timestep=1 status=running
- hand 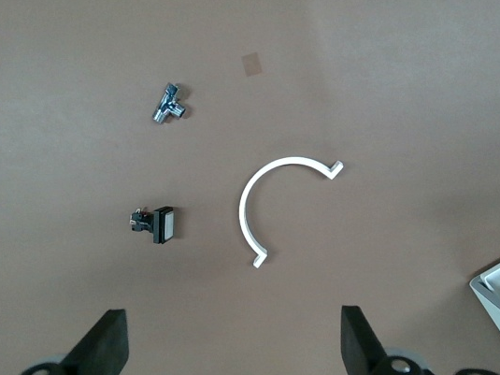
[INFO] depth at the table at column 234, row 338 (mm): 584
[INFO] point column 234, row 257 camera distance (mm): 563
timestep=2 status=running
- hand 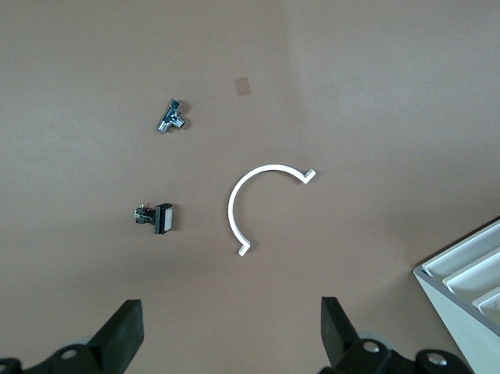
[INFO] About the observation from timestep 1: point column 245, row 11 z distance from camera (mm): 504
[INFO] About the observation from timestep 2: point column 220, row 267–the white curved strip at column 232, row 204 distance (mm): 125
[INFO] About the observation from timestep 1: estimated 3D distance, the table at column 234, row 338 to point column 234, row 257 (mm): 134
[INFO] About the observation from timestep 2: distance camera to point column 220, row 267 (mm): 563
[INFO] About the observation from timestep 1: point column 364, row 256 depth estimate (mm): 548
